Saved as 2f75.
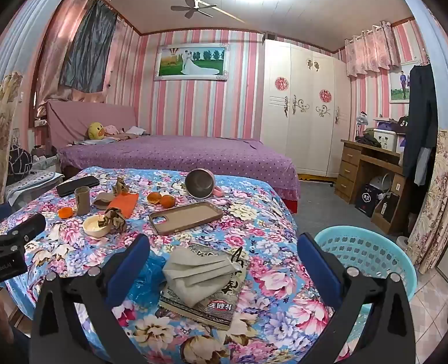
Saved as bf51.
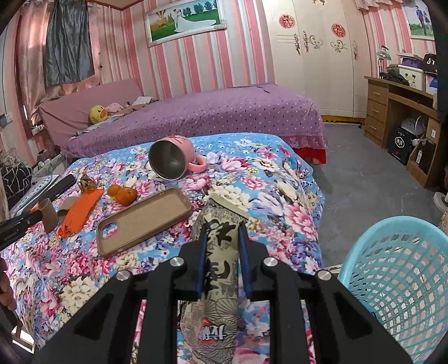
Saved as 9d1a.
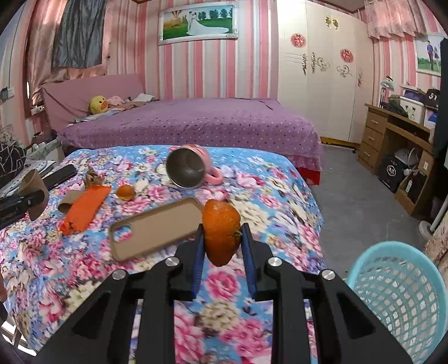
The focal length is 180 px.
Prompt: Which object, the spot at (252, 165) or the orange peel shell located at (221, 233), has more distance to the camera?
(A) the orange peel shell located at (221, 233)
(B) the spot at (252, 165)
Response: (B)

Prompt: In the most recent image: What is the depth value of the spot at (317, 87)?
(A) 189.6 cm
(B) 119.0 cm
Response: (A)

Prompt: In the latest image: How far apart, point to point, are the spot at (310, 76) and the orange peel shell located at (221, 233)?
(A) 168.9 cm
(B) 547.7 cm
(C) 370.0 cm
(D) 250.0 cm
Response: (D)

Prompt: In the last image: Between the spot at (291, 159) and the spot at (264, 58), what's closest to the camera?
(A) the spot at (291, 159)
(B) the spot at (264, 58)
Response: (A)

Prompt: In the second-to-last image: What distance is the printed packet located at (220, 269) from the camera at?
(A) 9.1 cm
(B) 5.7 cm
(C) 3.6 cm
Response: (A)

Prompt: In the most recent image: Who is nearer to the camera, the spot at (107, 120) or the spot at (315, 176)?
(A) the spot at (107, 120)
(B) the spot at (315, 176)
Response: (B)

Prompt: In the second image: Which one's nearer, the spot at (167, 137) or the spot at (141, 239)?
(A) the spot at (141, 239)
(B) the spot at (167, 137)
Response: (A)

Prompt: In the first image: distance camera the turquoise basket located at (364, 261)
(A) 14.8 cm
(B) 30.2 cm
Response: (B)

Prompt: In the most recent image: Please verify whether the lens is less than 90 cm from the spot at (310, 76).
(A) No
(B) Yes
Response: (A)

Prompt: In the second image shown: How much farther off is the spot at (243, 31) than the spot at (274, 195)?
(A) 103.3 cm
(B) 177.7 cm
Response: (B)

